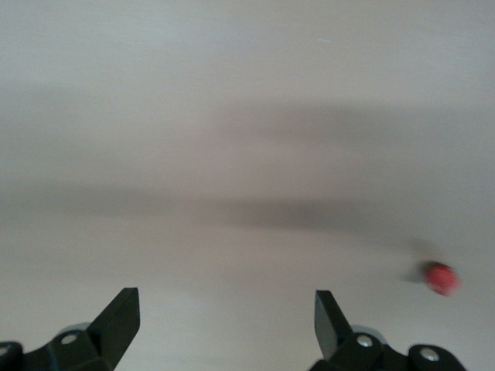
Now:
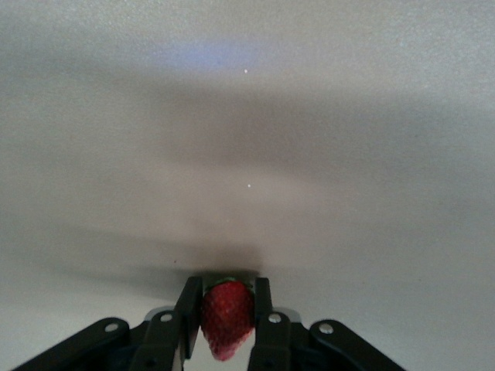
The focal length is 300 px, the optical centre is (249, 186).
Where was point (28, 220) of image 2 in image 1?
[360, 243]
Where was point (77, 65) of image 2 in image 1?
[398, 180]
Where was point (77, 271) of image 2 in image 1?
[375, 264]
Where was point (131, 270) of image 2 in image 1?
[400, 262]
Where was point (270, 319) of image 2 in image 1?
on the gripper
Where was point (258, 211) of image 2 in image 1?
[463, 228]
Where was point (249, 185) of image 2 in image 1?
[460, 218]
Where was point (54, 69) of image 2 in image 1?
[389, 183]
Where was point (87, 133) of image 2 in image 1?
[396, 204]
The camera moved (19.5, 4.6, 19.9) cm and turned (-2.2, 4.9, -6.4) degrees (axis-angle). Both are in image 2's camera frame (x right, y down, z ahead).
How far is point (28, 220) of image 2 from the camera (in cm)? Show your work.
Match in image 1: (360, 243)
Lens distortion: small
Without the rotation = (360, 243) rotated by (2.2, -4.9, 6.4) degrees = (325, 240)
Disparity in x = 325 - 28 = 297 px
Pixels from centre = 325 - 249 = 76 px
Depth = (focal length * move right - pixels from centre * move ahead) / disparity = (300 * 19.5 - 76 * 19.9) / 297 = (5850 - 1512.4) / 297 = 4337.6 / 297 = 14.6 cm
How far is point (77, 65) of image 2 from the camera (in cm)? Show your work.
Match in image 1: (398, 180)
Lens distortion: small
Without the rotation = (398, 180) rotated by (2.2, -4.9, 6.4) degrees = (368, 184)
Disparity in x = 368 - 77 = 291 px
Pixels from centre = 368 - 249 = 119 px
Depth = (focal length * move right - pixels from centre * move ahead) / disparity = (300 * 19.5 - 119 * 19.9) / 291 = (5850 - 2368.1) / 291 = 3481.9 / 291 = 12.0 cm
